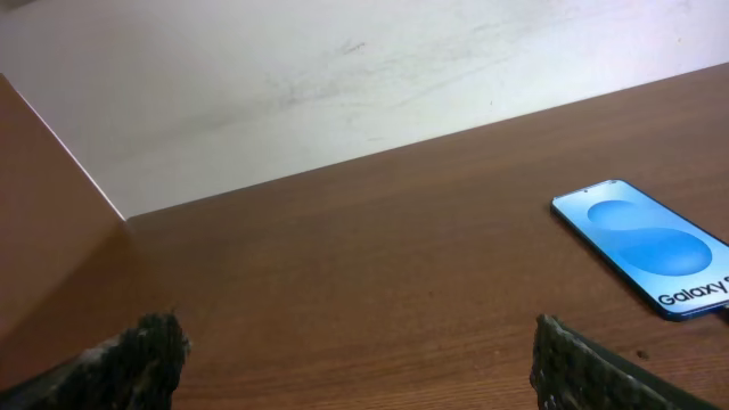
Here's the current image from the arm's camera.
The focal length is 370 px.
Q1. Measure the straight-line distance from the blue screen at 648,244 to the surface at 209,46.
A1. 59.9 centimetres

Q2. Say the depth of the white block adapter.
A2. no white block adapter visible

